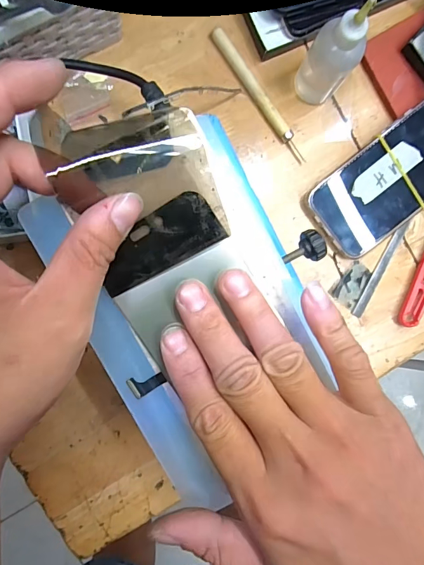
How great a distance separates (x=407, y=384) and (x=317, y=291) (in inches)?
42.43

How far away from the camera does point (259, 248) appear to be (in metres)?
0.196

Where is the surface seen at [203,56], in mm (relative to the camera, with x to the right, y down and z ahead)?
(-7, -190, 315)

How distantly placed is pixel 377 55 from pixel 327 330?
0.275 m

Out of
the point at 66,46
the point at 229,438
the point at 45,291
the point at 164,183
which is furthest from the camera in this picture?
the point at 66,46

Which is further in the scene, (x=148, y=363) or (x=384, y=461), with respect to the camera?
(x=148, y=363)

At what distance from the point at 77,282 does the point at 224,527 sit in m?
0.133

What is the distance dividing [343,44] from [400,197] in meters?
0.134

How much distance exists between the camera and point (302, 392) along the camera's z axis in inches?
6.66

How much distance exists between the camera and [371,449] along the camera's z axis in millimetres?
162

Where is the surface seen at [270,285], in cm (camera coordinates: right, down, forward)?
(3.1, 0.2, 19.8)

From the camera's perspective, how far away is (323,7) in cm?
30.7

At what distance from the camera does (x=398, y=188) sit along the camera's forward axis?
323mm

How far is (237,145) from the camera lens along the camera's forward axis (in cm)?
32.4

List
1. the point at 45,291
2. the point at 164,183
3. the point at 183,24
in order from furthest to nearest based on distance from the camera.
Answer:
the point at 183,24 > the point at 164,183 > the point at 45,291

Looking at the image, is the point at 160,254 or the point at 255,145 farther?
the point at 255,145

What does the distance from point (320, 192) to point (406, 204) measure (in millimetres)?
75

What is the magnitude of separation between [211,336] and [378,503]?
9.8 cm

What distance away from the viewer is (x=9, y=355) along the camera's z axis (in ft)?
0.450

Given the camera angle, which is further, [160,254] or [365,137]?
[365,137]

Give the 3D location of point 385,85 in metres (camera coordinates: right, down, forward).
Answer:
(0.150, -0.170, 0.324)

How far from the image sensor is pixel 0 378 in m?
0.137

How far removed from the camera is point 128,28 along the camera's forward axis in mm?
308
